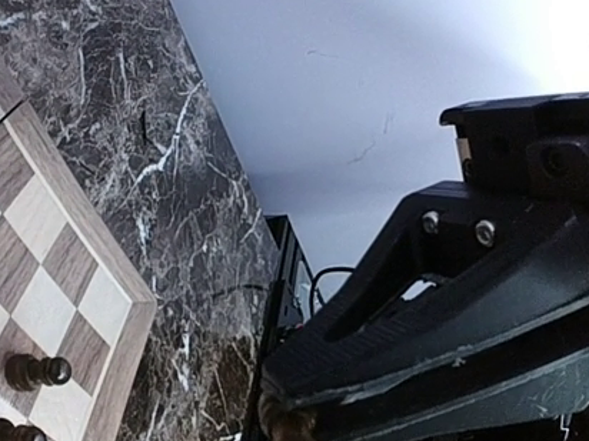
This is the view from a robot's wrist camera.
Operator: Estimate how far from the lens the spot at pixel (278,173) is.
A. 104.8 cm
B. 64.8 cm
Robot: B
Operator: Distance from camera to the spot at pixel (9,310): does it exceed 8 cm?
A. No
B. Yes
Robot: B
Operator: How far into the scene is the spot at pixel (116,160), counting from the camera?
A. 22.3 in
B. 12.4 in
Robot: B
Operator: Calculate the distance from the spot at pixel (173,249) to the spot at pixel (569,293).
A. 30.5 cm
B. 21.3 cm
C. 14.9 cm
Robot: A
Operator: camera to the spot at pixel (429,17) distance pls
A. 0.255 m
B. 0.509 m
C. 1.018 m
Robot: B
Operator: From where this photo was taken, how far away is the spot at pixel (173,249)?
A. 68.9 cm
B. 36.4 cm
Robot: B
